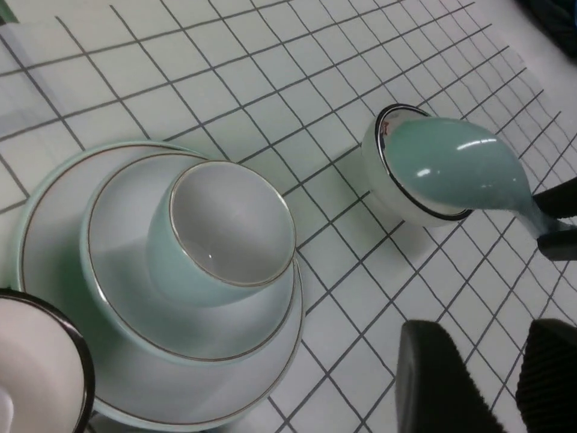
Who is nearer to the camera, point (324, 115) or point (89, 164)?
Options: point (324, 115) | point (89, 164)
=> point (89, 164)
Is point (414, 224) more in the foreground than point (430, 104)?
Options: Yes | No
=> Yes
Estimate the distance between the camera and point (425, 144).
Options: 10 cm | 22 cm
=> 22 cm
Estimate how far point (324, 115) lies from point (89, 164) in the physical scene.
Options: 14 cm | 24 cm | 9 cm | 5 cm
=> 24 cm
